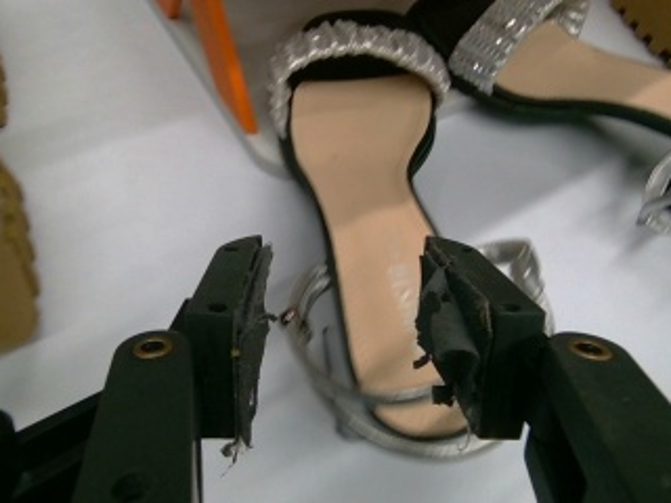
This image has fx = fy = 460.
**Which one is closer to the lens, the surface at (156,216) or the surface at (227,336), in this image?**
the surface at (227,336)

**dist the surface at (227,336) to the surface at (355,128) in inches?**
7.3 inches

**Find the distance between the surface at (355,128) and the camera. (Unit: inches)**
9.4 inches

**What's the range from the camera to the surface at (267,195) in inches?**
9.6 inches

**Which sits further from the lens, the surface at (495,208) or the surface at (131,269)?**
the surface at (495,208)

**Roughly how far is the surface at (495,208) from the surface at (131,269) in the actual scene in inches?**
7.9 inches

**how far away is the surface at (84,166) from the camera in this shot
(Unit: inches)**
9.3 inches

